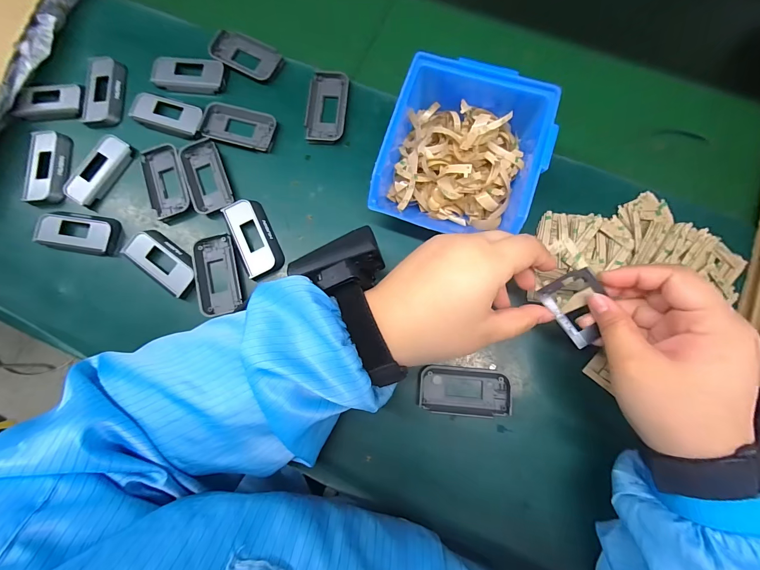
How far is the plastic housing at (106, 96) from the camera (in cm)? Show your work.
Endpoints: (109, 57), (99, 126)
Real size: about 7.3 cm
Size in pixels = sqrt((109 - 99)^2 + (126 - 57)^2) = 70 px
Focal length: about 330 px
Distance = focal length * real size / size in pixels = 330 * 7.3 / 70 = 34.4 cm
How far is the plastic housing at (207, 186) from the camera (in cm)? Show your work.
Endpoints: (194, 143), (216, 211)
Real size: about 7.0 cm
Size in pixels = sqrt((216 - 194)^2 + (211 - 143)^2) = 71 px
Distance = focal length * real size / size in pixels = 330 * 7.0 / 71 = 32.5 cm
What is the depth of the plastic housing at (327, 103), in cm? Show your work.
Endpoints: (330, 71), (322, 144)
Real size: about 7.3 cm
Size in pixels = sqrt((330 - 322)^2 + (144 - 71)^2) = 73 px
Distance = focal length * real size / size in pixels = 330 * 7.3 / 73 = 33.0 cm
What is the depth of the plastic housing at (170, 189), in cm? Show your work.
Endpoints: (156, 147), (173, 217)
Real size: about 7.1 cm
Size in pixels = sqrt((173 - 156)^2 + (217 - 147)^2) = 72 px
Distance = focal length * real size / size in pixels = 330 * 7.1 / 72 = 32.5 cm
